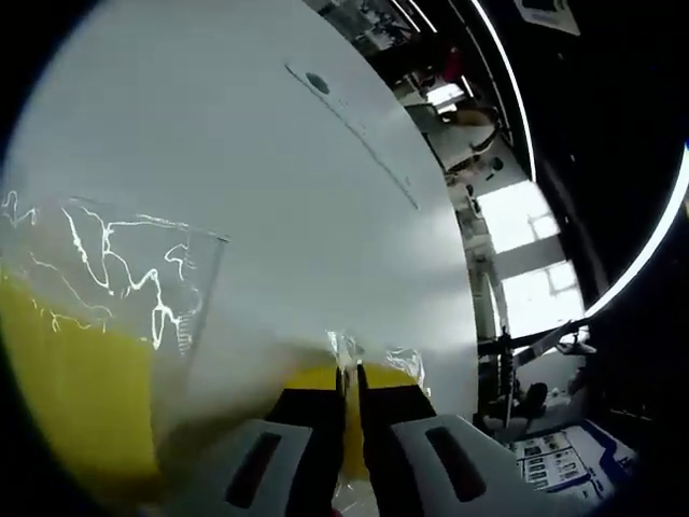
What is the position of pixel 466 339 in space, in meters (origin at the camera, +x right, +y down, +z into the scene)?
(0.273, 0.188, 0.453)

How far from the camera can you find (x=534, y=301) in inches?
130.75

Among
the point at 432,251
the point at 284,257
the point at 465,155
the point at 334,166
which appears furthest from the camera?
the point at 465,155

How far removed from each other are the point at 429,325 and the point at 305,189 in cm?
22.5

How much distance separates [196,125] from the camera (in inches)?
3.60

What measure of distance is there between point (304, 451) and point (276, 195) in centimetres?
13.0

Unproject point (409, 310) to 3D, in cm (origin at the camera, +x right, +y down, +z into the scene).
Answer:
(6.6, 5.6, 23.6)

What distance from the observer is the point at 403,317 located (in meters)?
0.220

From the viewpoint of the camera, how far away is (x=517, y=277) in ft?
12.194

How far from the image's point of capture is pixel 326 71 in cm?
25.6

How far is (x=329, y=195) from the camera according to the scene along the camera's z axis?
17.7cm

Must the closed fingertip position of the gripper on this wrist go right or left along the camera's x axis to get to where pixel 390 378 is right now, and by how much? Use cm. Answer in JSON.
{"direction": "right", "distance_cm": 2.1}

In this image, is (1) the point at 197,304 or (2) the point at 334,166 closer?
(1) the point at 197,304

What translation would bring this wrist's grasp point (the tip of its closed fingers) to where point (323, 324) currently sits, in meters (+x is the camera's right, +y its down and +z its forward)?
(-0.013, -0.010, 0.010)

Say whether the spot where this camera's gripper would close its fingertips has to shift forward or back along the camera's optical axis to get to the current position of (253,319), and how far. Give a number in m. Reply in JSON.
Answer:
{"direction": "back", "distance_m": 0.025}

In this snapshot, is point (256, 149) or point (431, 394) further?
point (431, 394)

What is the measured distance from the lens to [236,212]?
0.106 meters

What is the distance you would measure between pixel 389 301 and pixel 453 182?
345.7 centimetres

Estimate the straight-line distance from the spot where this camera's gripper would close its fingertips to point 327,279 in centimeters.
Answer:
4.6

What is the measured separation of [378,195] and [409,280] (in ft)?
0.340

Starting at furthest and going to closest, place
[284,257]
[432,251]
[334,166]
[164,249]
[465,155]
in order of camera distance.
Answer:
[465,155], [432,251], [334,166], [284,257], [164,249]

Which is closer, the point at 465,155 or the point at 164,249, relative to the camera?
the point at 164,249

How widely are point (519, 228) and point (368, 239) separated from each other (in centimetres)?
535.3

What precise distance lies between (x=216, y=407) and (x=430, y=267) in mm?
325

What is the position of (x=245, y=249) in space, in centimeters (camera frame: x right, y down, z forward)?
(-5.2, -0.5, 10.7)

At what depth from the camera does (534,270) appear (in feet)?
11.529

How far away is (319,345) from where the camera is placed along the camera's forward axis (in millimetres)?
126
